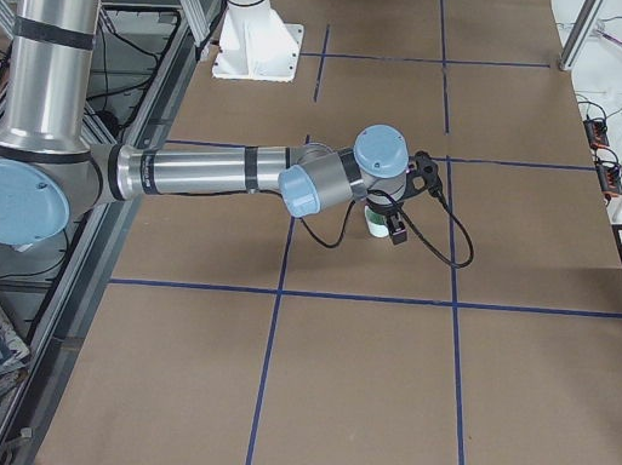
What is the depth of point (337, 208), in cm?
114.8
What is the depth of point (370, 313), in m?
0.998
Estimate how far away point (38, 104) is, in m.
0.557
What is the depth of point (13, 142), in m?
0.550
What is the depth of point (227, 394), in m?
0.905
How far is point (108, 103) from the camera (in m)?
2.305
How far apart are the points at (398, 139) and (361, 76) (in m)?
0.822
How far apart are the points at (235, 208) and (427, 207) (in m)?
0.492
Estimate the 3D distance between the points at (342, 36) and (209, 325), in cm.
100.1
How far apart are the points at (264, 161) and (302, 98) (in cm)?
65.1
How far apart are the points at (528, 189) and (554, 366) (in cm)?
43.9
